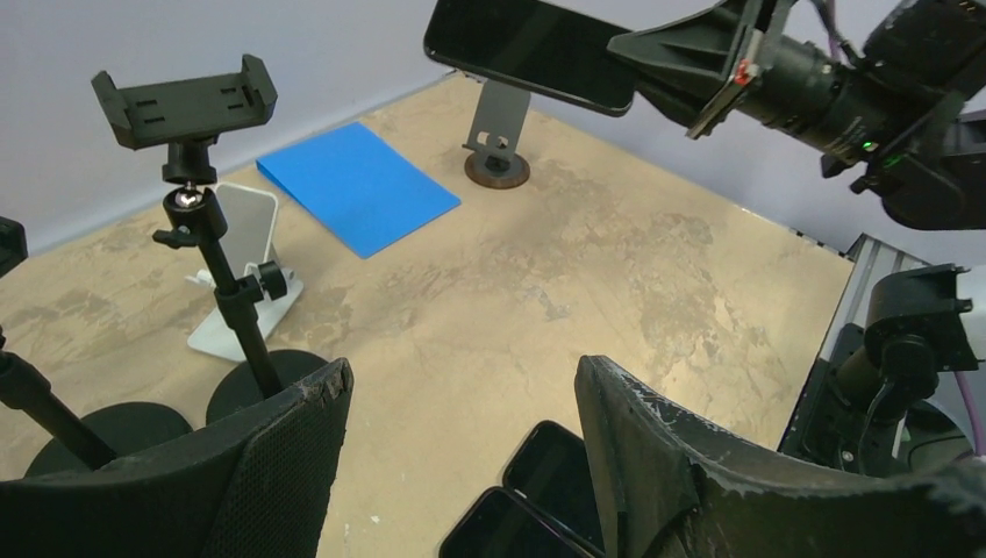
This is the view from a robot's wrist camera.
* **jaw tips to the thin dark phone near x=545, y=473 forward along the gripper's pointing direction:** 8 cm
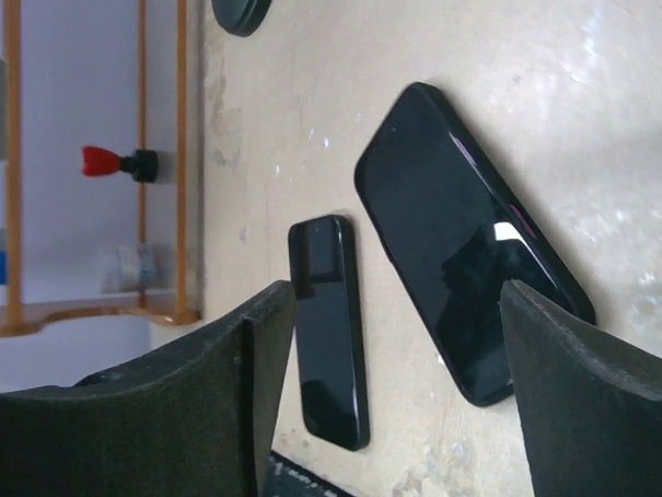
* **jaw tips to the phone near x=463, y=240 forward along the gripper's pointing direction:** 5 cm
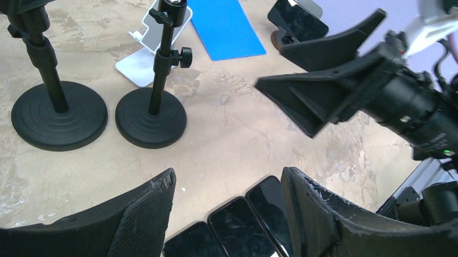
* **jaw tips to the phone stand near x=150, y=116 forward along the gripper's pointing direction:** 20 cm
